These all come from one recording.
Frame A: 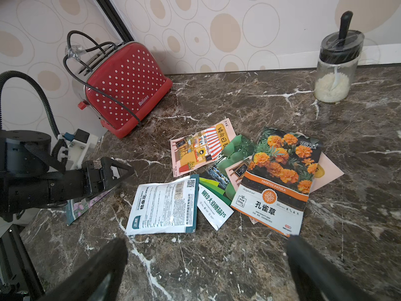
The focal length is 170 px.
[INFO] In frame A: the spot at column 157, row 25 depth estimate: 24.5 in
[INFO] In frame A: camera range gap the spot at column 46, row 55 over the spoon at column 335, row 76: 9.6 in
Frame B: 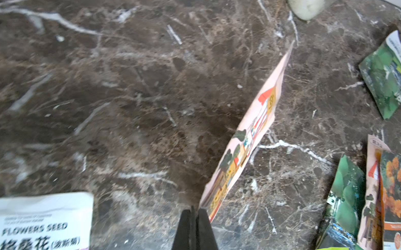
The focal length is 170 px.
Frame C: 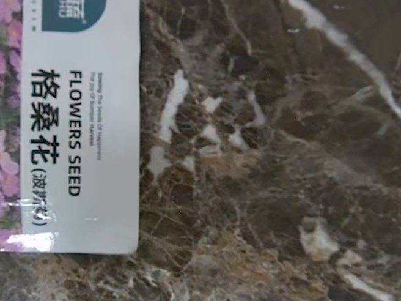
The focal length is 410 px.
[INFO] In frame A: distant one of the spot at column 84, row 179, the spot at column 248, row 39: the spot at column 248, row 39
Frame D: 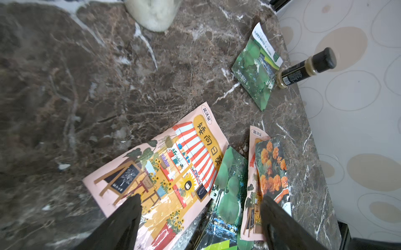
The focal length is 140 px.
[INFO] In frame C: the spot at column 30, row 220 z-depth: 5.6 in
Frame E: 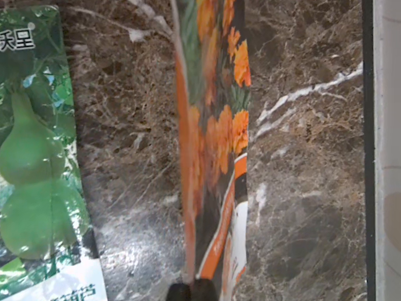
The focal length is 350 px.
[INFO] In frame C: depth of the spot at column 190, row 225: 6.1 in
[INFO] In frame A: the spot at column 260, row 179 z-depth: 12.2 in
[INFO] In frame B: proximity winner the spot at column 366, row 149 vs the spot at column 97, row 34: the spot at column 97, row 34
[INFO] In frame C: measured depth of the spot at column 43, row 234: 5.6 in
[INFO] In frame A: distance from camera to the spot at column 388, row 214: 8.8 in
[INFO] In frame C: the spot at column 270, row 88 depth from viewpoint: 6.4 in
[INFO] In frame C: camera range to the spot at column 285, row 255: 6.3 in
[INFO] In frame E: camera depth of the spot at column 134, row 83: 7.4 in
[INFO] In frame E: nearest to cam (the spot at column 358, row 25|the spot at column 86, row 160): the spot at column 86, row 160
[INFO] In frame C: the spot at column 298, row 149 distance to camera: 6.4 in
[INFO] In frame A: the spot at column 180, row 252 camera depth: 12.1 in
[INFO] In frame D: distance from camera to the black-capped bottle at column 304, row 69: 11.8 in
